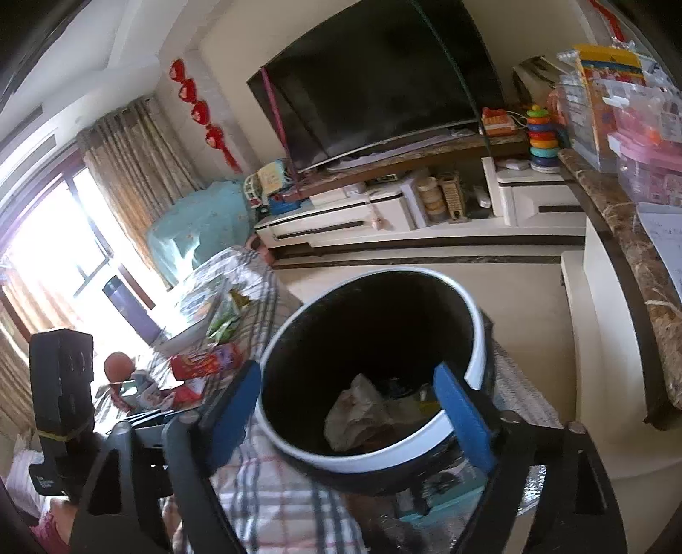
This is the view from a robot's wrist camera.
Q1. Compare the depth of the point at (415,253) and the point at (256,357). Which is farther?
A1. Farther: the point at (415,253)

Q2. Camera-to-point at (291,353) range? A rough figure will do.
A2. Close to 269 mm.

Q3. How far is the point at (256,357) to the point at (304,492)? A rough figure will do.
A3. It comes to 168 mm.

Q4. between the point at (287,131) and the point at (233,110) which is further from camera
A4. The point at (233,110) lies farther out.

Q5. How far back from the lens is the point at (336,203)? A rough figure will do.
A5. I'd say 1268 mm.

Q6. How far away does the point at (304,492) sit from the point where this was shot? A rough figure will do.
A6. That's 151 mm.

